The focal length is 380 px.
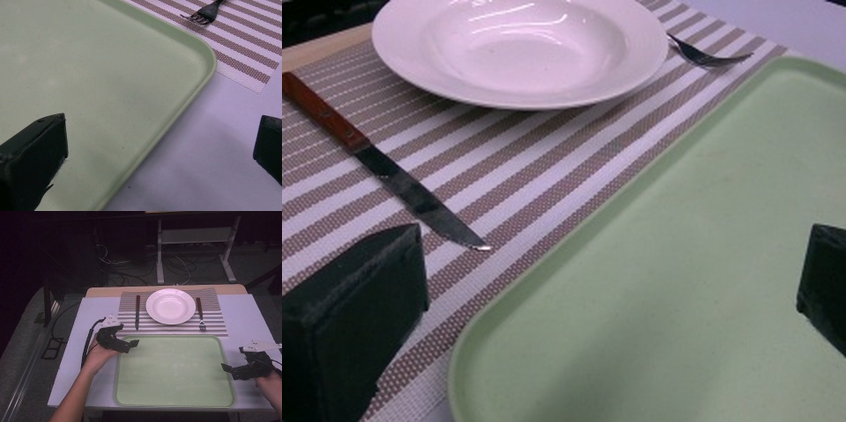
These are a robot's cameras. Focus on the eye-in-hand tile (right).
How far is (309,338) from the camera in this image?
0.175 ft

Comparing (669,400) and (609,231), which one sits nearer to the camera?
(669,400)

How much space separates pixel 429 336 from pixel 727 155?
207 mm

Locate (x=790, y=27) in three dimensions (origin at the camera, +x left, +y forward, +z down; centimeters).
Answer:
(-24.2, 39.6, -19.7)

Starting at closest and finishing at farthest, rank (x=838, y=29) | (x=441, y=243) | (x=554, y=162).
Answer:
(x=441, y=243), (x=554, y=162), (x=838, y=29)

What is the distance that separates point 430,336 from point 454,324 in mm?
10

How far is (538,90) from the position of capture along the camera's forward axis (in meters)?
0.274

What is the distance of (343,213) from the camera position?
206 millimetres

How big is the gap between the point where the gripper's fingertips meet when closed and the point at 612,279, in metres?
0.078

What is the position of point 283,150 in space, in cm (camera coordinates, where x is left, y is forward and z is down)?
(16.8, 23.3, -3.6)

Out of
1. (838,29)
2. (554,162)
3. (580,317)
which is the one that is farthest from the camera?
(838,29)

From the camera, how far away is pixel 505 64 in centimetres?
29.4

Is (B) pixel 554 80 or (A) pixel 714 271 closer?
(A) pixel 714 271

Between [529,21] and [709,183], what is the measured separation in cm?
21.2

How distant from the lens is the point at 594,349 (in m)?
0.164

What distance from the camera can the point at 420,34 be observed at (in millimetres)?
280

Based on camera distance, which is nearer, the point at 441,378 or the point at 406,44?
the point at 441,378

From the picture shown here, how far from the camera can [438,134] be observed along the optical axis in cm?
25.0

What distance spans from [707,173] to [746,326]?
100 mm

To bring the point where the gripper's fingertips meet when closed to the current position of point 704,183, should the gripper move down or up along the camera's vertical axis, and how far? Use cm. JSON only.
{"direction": "up", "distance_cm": 2.4}

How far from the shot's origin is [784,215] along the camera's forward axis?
218 mm

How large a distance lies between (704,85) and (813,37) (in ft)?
0.581

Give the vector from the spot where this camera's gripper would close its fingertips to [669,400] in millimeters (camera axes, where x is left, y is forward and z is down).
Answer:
(-29, 40, 69)

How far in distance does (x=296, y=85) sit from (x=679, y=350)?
287 mm

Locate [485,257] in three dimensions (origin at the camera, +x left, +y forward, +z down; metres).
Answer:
(0.039, 0.193, 0.023)

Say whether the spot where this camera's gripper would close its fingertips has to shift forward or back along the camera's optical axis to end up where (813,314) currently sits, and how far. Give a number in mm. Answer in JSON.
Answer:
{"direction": "back", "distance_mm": 32}

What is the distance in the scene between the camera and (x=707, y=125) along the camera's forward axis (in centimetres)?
25.8
